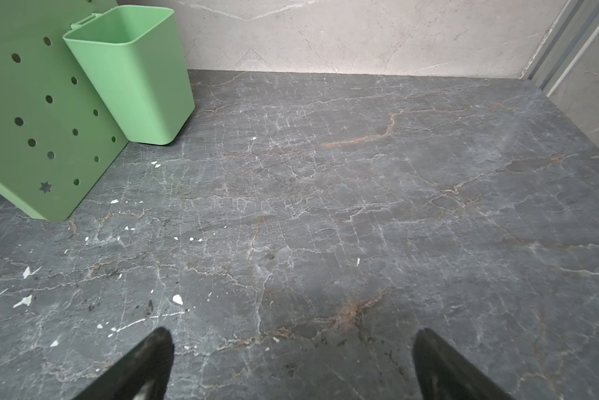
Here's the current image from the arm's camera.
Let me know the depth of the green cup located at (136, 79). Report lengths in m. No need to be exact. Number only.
0.22
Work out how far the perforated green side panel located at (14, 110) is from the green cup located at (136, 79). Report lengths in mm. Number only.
83
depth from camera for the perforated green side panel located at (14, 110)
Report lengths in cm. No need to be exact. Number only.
18
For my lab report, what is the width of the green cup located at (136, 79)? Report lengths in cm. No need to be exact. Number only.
9
